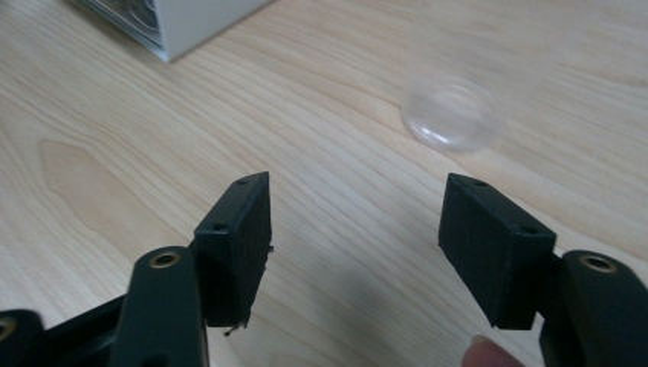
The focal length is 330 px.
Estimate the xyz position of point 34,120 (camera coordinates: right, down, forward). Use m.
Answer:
(-0.153, -0.033, 0.175)

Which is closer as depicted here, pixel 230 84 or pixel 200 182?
pixel 200 182

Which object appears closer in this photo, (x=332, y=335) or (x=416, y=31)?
(x=332, y=335)

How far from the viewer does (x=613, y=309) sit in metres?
0.052

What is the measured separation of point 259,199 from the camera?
87 mm

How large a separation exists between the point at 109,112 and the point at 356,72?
0.449 ft

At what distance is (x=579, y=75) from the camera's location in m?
0.185

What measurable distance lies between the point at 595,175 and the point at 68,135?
25.7 centimetres

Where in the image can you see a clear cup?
(450,115)

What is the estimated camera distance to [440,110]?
171mm

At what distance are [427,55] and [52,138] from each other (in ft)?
0.682

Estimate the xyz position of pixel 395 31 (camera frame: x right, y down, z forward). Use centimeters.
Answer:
(4.5, -9.6, 20.9)

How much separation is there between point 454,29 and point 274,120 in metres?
0.132

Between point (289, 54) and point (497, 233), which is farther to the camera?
point (289, 54)

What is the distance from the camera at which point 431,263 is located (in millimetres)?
131

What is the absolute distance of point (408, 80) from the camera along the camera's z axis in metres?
0.185

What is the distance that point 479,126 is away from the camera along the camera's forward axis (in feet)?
0.542

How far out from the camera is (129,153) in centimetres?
16.1
